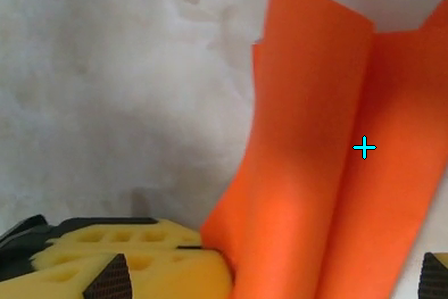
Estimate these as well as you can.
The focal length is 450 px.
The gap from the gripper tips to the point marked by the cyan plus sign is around 5 cm.
